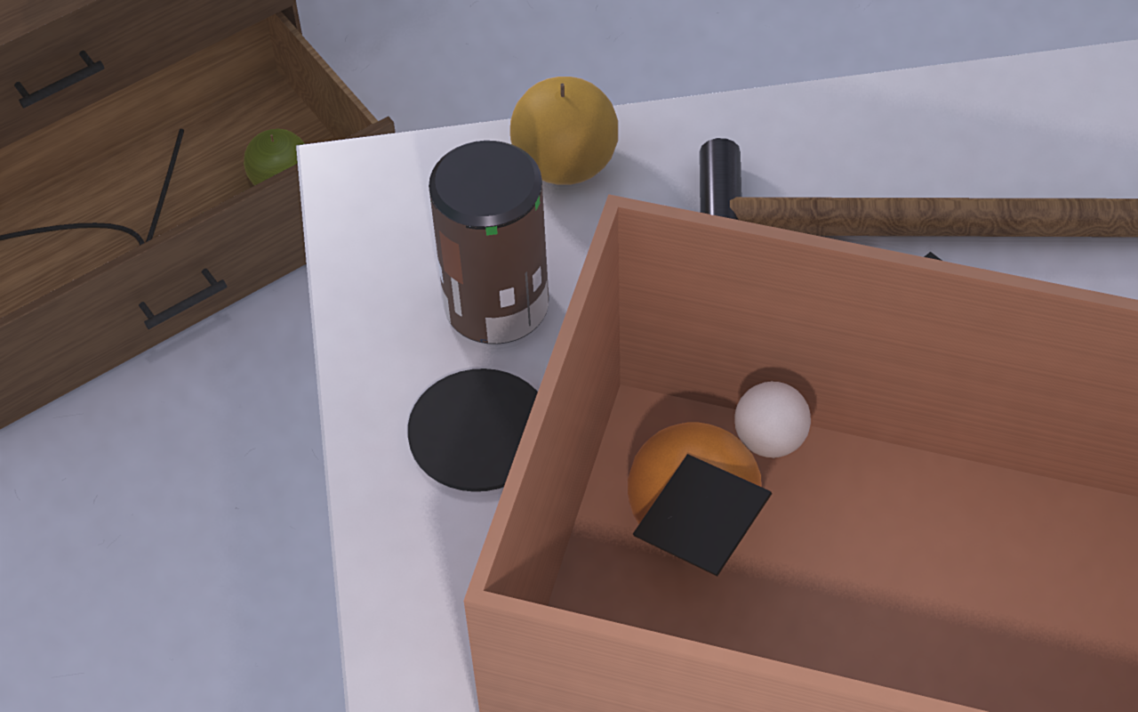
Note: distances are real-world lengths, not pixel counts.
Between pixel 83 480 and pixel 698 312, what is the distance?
4.258 ft

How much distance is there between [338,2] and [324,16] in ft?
0.104

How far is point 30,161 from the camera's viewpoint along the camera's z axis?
8.133 ft

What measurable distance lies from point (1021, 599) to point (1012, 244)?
260 millimetres

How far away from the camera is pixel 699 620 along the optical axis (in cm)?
113.3

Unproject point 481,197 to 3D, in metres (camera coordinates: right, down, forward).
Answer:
(-0.050, -0.091, 1.164)

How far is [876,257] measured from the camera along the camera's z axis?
106.9 centimetres

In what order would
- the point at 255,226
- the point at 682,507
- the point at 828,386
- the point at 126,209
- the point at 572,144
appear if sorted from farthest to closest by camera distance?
the point at 126,209 → the point at 255,226 → the point at 572,144 → the point at 828,386 → the point at 682,507

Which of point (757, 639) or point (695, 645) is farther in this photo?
point (757, 639)

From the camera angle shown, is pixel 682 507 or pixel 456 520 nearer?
pixel 682 507

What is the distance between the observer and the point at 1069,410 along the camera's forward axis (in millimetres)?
1126

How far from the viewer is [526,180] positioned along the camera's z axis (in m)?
1.171

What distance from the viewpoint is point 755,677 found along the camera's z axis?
0.935 metres

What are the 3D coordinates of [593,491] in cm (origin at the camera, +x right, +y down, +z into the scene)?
(1.4, 8.0, 118.5)

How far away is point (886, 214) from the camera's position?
4.186 feet

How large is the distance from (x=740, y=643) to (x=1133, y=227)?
384mm

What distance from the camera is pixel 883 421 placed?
1184 mm
